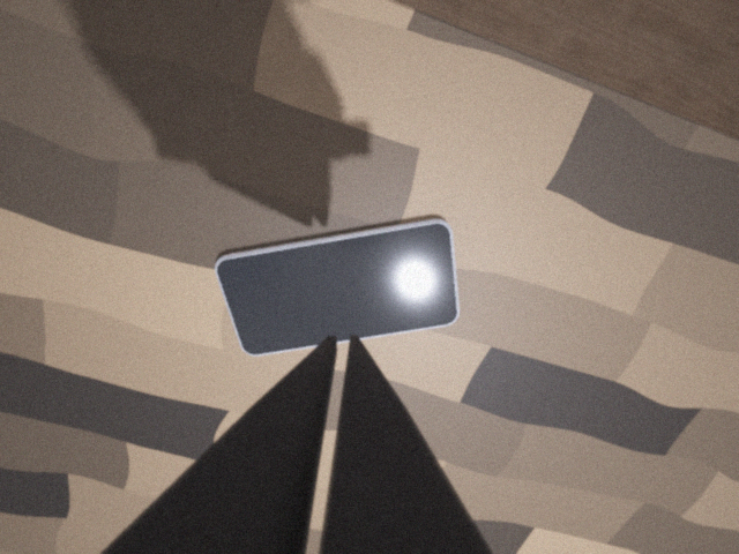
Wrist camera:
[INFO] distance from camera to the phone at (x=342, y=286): 7.6 in
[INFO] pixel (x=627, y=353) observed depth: 8.7 in
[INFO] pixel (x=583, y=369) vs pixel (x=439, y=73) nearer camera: pixel (x=439, y=73)
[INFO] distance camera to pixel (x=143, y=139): 6.8 in
